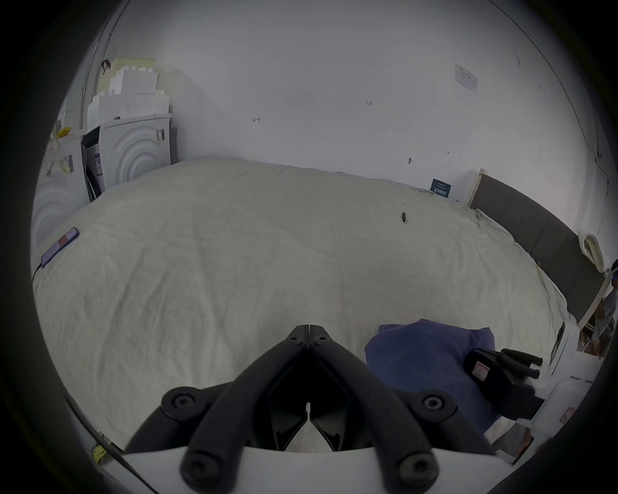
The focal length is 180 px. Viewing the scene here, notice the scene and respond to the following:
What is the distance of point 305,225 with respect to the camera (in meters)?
0.380

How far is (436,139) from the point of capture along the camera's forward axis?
0.859 m

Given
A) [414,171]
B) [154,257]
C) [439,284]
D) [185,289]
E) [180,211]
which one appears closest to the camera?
[185,289]

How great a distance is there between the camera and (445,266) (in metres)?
0.339

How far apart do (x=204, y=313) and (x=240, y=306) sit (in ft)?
0.151

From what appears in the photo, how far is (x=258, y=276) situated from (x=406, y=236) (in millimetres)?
367

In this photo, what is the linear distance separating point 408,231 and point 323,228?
249 millimetres

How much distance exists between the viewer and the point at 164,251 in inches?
9.79

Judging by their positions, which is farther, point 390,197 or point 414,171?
point 414,171

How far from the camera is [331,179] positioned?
791 mm

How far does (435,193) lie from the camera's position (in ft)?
3.480

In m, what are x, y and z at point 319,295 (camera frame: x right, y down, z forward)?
(0.013, 0.064, 0.238)

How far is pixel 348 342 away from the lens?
187 millimetres

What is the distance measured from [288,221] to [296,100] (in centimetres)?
90.7

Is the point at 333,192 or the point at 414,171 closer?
the point at 333,192

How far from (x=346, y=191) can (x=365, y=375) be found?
2.175 ft

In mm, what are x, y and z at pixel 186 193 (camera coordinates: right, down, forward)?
(-358, -159, 441)

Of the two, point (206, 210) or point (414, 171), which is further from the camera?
point (414, 171)

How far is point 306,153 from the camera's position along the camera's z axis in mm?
1008

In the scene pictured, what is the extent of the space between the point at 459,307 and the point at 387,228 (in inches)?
10.20

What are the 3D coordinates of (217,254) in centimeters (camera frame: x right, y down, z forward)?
(-14.6, 1.2, 26.7)

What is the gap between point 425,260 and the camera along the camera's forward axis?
346 millimetres

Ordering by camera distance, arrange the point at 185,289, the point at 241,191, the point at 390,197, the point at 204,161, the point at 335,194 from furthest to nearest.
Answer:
1. the point at 204,161
2. the point at 390,197
3. the point at 335,194
4. the point at 241,191
5. the point at 185,289
